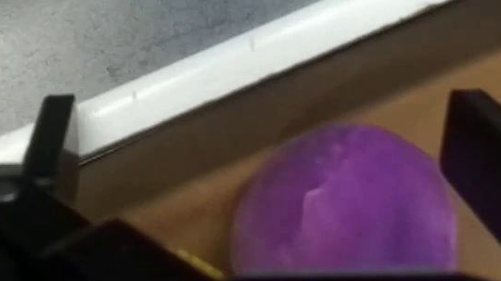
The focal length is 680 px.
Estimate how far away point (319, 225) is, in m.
0.173
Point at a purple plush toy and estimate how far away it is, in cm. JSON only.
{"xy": [345, 208], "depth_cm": 17.4}
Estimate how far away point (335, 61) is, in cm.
23.5
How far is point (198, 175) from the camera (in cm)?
23.0
